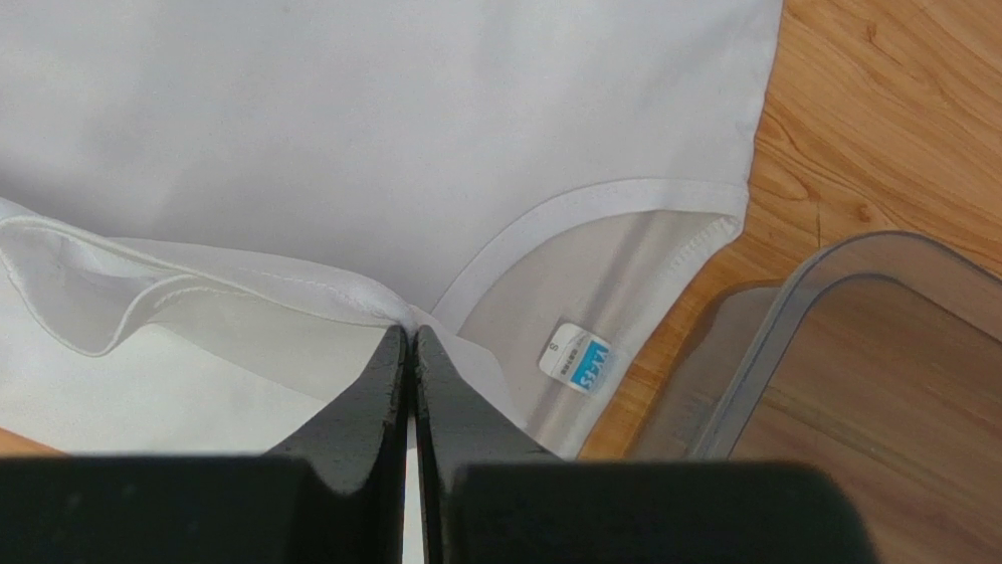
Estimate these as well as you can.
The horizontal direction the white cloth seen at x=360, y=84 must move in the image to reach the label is right.
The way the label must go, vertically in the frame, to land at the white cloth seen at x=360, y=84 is up.
